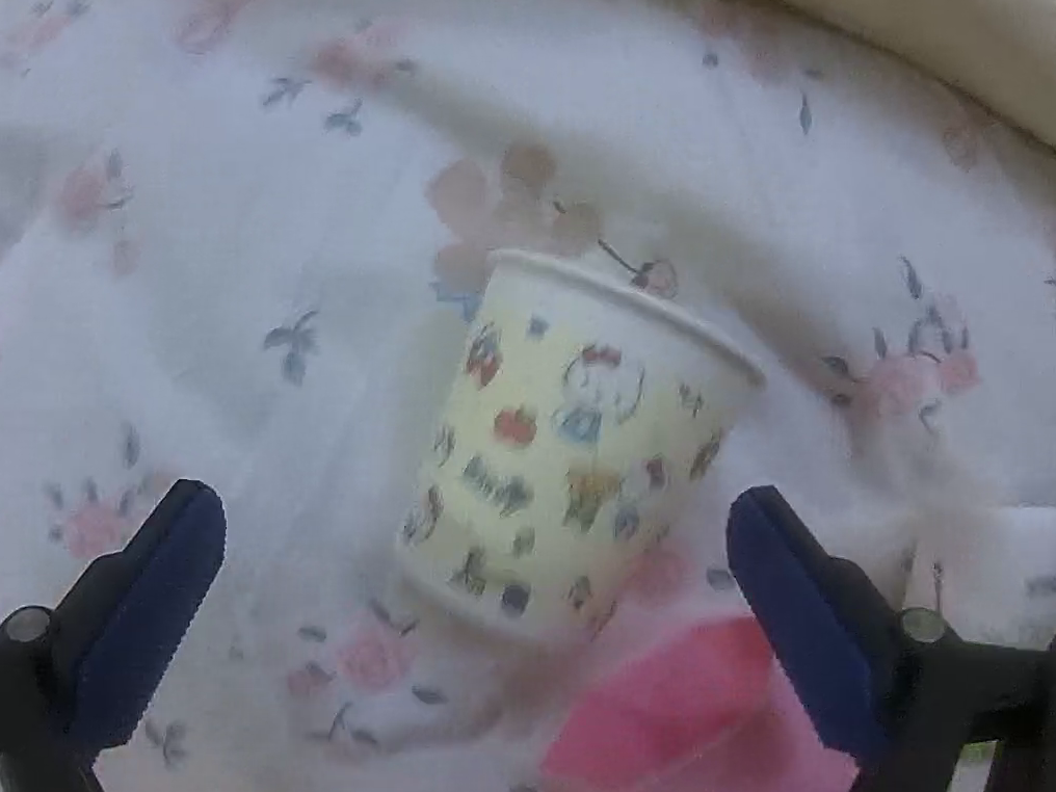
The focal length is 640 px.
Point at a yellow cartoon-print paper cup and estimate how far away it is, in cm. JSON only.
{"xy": [594, 401], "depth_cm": 11.4}
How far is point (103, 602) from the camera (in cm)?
6.9
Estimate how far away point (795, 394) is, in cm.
16.6
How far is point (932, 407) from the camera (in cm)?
15.3
